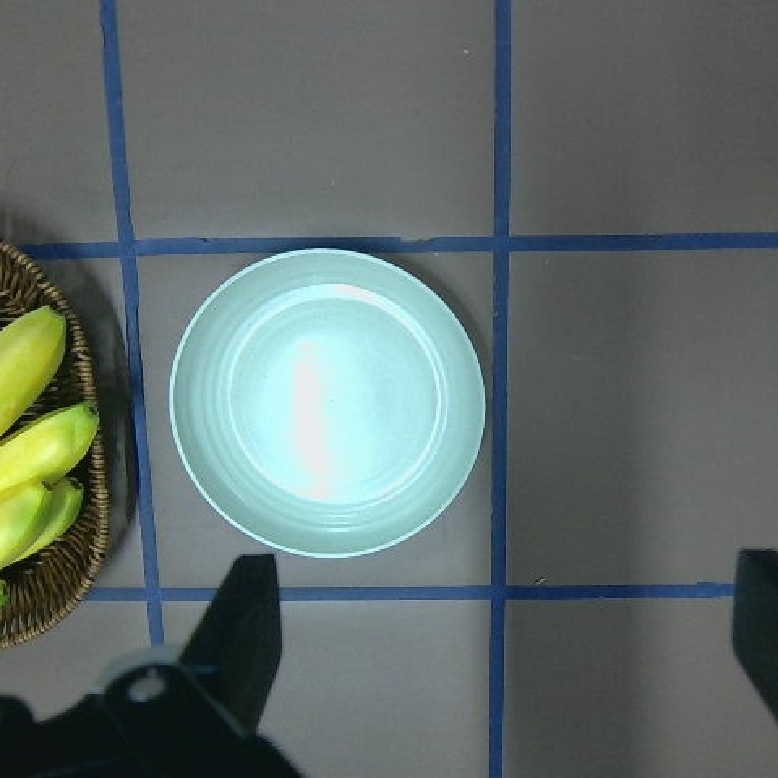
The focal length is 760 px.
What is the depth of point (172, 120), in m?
0.47
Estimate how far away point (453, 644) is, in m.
0.53
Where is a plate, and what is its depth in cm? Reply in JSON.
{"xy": [328, 393], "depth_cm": 49.4}
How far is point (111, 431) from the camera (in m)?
0.51
